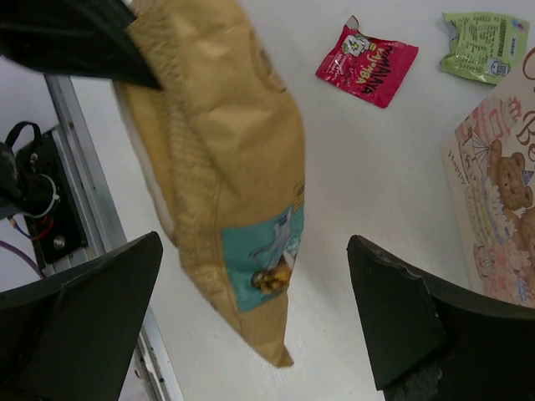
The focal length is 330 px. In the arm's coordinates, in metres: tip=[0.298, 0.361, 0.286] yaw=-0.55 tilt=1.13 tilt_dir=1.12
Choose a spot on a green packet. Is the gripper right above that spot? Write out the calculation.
Green packet: at (485, 43)
Going straight down, the gripper lands at: (277, 253)
Gap right in the picture ~ 0.215 m
Gap up in the picture ~ 0.254 m
Picture right, in the arm's axes = (cos(yaw), sin(yaw)) = (cos(-0.55), sin(-0.55)) = (0.853, -0.523)
Picture up, in the arm's axes = (-sin(yaw), cos(yaw)) = (0.523, 0.853)
Move = gap right * picture right + gap up * picture up = 0.215 * (0.853, -0.523) + 0.254 * (0.523, 0.853) = (0.316, 0.104) m
Target = tip + move = (0.298, 0.361) + (0.316, 0.104) = (0.614, 0.465) m
Distance to move = sqrt(0.316**2 + 0.104**2) = 0.333 m
Lined up (within 0.02 m)? 0.333 >= 0.02, so no
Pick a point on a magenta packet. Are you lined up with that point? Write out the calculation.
Magenta packet: at (369, 63)
Going straight down, the gripper lands at: (277, 253)
Gap right in the picture ~ 0.086 m
Gap up in the picture ~ 0.258 m
Picture right, in the arm's axes = (cos(yaw), sin(yaw)) = (cos(-0.55), sin(-0.55)) = (0.853, -0.523)
Picture up, in the arm's axes = (-sin(yaw), cos(yaw)) = (0.523, 0.853)
Move = gap right * picture right + gap up * picture up = 0.086 * (0.853, -0.523) + 0.258 * (0.523, 0.853) = (0.208, 0.175) m
Target = tip + move = (0.298, 0.361) + (0.208, 0.175) = (0.506, 0.536) m
Distance to move = sqrt(0.208**2 + 0.175**2) = 0.272 m
Lined up (within 0.02 m)? 0.272 >= 0.02, so no
